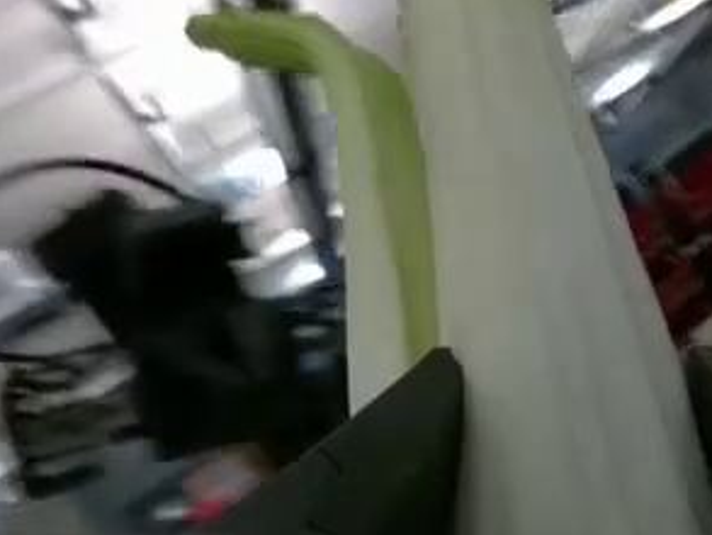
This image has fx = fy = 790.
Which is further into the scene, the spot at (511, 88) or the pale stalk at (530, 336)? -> spot at (511, 88)
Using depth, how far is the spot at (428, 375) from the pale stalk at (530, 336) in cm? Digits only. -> 1.4
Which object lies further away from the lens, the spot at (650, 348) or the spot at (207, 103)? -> spot at (207, 103)
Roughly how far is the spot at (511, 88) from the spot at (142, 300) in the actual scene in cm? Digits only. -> 32.6
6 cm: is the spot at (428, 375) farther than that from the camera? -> Yes
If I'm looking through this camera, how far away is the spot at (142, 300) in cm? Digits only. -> 41.5
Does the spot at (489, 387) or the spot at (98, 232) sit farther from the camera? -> spot at (98, 232)
